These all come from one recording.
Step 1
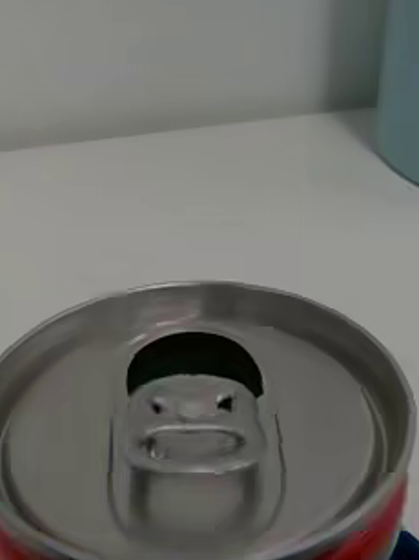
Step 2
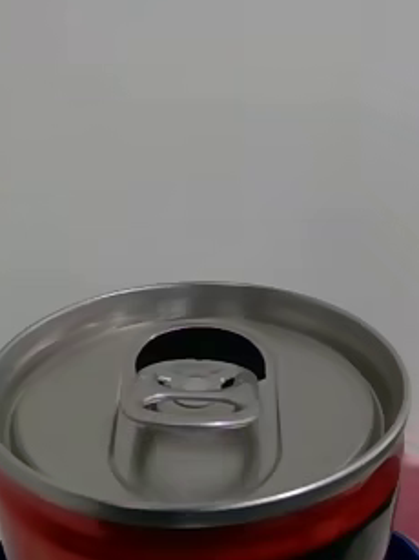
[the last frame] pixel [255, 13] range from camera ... 35cm
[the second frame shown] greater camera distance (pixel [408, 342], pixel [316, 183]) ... pixel [408, 342]
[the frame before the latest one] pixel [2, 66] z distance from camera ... 37cm
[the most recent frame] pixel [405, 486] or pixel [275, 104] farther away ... pixel [405, 486]
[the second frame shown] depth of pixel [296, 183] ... 39cm
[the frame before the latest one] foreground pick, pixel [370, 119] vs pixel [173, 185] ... pixel [173, 185]
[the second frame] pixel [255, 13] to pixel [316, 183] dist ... 10cm
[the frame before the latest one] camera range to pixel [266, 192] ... 34cm
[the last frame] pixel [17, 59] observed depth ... 30cm
